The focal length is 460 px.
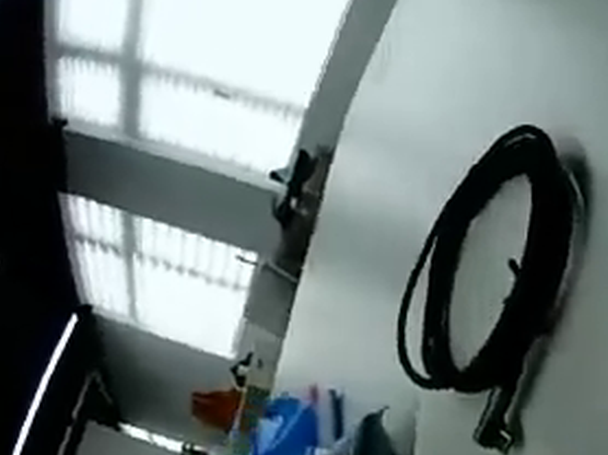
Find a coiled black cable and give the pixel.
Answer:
(490, 270)

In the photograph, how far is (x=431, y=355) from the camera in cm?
22.3

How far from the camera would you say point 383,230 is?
0.49 meters

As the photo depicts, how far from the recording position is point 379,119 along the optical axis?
82.9 centimetres

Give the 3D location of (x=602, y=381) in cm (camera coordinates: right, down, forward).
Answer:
(9.0, 4.5, 11.4)

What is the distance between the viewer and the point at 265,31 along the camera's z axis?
7.925 ft

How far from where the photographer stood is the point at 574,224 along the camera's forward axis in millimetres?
158

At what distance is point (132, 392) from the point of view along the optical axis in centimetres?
628.4

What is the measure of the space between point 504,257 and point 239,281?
4140 mm

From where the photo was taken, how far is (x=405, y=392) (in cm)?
26.8

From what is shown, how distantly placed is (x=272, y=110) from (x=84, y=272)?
3243 millimetres

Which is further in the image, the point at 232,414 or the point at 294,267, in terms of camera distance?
the point at 232,414

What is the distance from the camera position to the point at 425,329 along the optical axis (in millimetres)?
244

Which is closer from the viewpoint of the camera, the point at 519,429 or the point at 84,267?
the point at 519,429

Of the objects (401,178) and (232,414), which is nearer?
(401,178)

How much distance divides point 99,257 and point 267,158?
2446mm

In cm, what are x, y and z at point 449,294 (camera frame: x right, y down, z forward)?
(8.2, 3.7, 25.2)

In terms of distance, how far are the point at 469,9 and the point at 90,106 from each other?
329.4 cm
